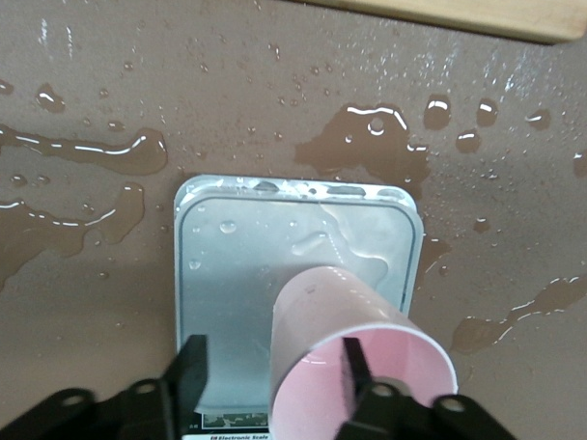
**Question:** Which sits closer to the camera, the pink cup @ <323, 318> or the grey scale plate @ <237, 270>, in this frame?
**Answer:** the pink cup

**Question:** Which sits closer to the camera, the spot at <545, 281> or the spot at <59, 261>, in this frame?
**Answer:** the spot at <59, 261>

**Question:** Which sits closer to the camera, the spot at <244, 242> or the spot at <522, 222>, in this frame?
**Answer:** the spot at <244, 242>

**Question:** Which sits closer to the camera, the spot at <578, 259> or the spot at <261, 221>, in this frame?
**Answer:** the spot at <261, 221>

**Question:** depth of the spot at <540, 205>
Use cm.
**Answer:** 26.1 centimeters

